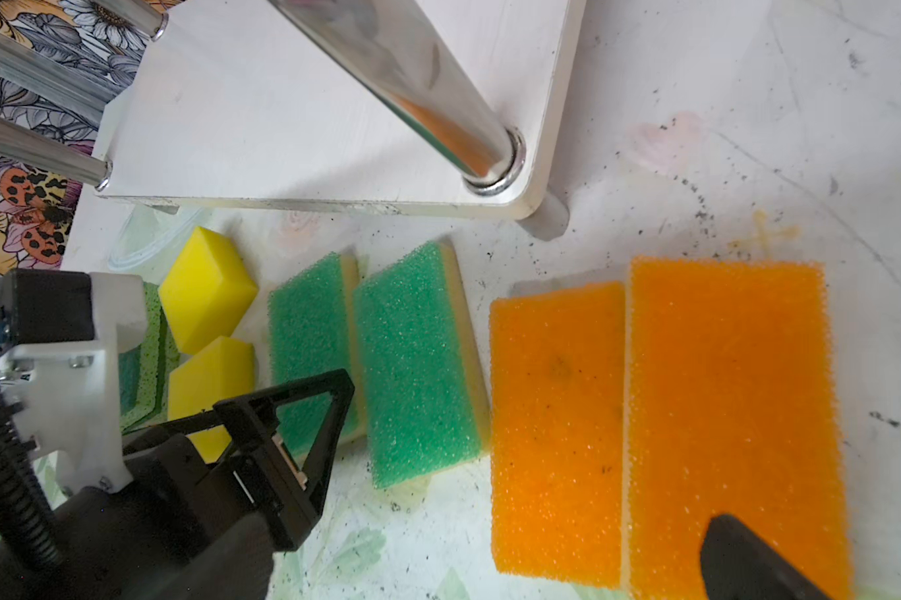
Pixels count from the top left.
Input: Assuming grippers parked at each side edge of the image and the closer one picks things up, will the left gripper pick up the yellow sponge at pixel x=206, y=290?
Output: yes
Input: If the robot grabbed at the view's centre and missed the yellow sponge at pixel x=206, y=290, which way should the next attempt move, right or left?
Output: left
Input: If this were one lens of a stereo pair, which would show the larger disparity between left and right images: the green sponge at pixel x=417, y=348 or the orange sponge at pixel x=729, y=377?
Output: the orange sponge
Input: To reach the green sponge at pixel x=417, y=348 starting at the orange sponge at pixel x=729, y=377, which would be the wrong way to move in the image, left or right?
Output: right
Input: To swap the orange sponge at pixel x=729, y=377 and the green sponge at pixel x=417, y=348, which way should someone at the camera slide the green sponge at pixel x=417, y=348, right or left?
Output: right
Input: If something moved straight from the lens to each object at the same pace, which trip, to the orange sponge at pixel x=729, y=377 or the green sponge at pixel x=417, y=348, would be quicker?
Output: the orange sponge
